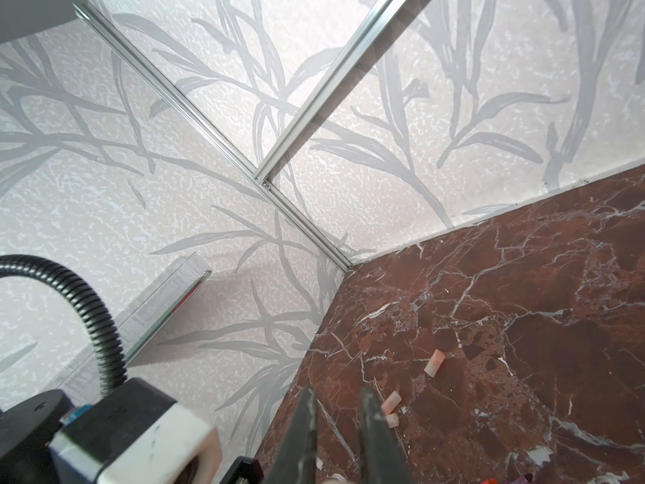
Q: Say which is more distant from the camera: the spot at (570, 42) or the spot at (236, 111).
A: the spot at (236, 111)
Q: the depth at the spot at (580, 276)?
A: 32.4 cm
Q: In terms of distance to the camera, which is greater: the spot at (172, 106) or the spot at (237, 438)?
A: the spot at (172, 106)
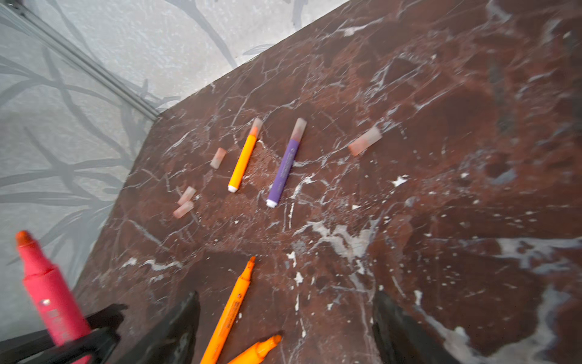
Q: Say which is more distant from the camera: the spot at (263, 243) or the spot at (242, 129).
A: the spot at (242, 129)
Q: the depth at the spot at (46, 279)?
A: 12.2 cm
Q: In terms of distance to the camera, which is greater: the spot at (198, 272) or the spot at (445, 241)?
A: the spot at (198, 272)
